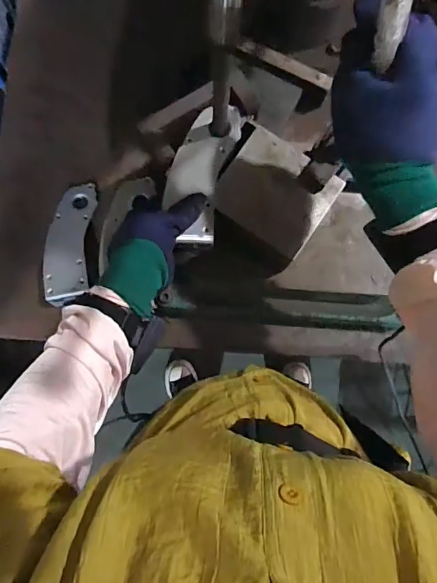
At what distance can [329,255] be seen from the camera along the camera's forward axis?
1.896 feet

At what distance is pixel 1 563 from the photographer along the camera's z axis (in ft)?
0.825

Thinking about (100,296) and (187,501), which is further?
(100,296)

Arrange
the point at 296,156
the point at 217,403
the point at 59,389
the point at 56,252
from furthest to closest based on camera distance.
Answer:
the point at 56,252, the point at 296,156, the point at 217,403, the point at 59,389

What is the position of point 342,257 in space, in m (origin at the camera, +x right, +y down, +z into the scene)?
(0.165, -0.045, 0.576)

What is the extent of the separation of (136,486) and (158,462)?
2.1 cm

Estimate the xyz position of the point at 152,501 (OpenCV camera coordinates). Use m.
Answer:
(-0.037, 0.119, 0.245)

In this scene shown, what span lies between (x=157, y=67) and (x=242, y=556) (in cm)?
60.6

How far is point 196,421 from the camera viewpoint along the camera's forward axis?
16.28 inches

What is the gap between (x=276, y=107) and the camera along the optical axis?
59.3cm

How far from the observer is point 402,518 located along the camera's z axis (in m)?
0.233

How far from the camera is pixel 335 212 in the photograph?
586mm

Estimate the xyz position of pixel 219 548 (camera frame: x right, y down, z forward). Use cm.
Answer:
(0.0, 12.8, 21.5)

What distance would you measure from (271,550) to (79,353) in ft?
0.814

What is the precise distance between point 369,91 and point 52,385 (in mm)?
352

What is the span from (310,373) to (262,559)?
1178mm

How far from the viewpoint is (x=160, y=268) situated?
462 millimetres

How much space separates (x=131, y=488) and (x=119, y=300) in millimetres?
212

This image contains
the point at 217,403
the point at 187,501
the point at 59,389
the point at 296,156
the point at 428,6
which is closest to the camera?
the point at 187,501

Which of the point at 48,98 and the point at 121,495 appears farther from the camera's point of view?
the point at 48,98

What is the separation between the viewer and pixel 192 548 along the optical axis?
221mm

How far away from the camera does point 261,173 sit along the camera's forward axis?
50.4 centimetres
